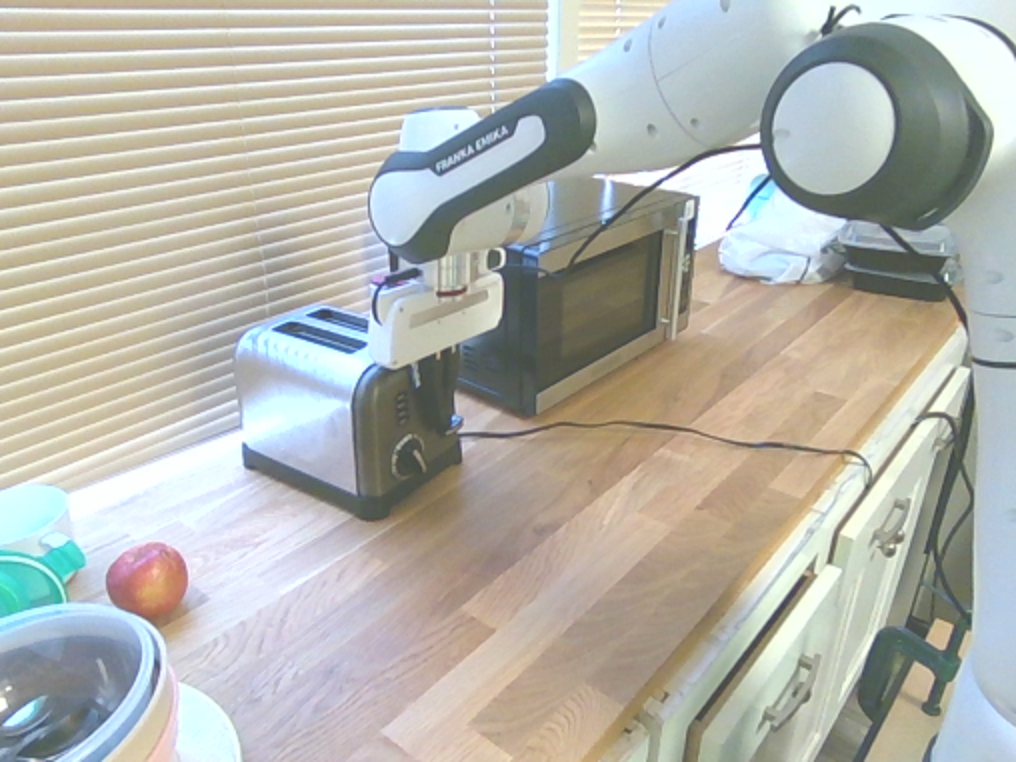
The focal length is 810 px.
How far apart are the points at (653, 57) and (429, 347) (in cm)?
41.1
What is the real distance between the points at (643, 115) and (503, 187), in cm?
12.2
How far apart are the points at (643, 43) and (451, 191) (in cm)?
19.0
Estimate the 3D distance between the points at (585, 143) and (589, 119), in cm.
1.7
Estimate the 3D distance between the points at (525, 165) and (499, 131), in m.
0.035
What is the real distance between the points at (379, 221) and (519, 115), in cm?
17.5
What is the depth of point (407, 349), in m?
0.849
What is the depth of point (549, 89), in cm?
59.1
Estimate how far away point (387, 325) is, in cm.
82.2
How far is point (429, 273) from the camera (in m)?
0.844
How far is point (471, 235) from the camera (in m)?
0.731
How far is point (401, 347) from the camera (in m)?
0.840
